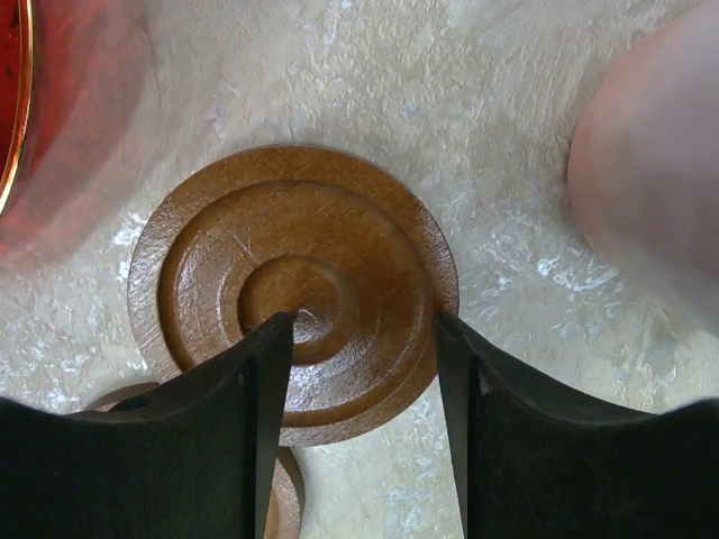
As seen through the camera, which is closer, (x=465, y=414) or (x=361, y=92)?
(x=465, y=414)

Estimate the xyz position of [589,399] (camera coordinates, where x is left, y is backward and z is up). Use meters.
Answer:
(-0.039, -0.077, -0.022)

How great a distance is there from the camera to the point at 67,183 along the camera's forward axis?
6.04 inches

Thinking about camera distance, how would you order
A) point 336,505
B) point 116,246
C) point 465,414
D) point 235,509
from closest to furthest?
1. point 235,509
2. point 465,414
3. point 116,246
4. point 336,505

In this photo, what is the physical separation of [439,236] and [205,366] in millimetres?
84

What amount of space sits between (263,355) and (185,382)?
21 mm

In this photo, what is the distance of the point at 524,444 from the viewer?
0.066m

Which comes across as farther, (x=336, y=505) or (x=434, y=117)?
(x=336, y=505)

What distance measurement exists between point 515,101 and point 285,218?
8.3cm

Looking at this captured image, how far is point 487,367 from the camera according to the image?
9.5cm

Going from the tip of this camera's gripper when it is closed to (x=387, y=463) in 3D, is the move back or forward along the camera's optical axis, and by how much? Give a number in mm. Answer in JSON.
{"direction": "forward", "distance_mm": 37}

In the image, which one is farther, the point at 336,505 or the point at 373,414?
the point at 336,505

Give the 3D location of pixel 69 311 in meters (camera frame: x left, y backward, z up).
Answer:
(0.115, -0.169, -0.014)

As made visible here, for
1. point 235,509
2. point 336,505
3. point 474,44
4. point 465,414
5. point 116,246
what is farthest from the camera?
point 336,505

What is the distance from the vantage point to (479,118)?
142 mm

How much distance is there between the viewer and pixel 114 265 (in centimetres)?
16.2

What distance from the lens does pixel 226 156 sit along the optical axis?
0.142 m

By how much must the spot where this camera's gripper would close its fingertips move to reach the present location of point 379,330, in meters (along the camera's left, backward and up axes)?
(-0.005, -0.006, -0.004)

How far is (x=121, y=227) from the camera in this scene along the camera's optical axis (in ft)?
0.518

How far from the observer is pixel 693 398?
6.78 inches

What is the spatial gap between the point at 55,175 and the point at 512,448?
0.551 feet

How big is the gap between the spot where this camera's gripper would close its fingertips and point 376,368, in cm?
2.1

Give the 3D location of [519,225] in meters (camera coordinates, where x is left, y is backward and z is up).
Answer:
(-0.053, -0.153, 0.017)

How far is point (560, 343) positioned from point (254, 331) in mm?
113

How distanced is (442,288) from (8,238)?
15.9cm

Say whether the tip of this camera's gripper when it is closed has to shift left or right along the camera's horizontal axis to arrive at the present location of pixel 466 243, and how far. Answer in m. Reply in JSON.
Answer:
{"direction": "right", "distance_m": 0.036}

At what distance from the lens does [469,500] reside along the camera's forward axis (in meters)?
0.102
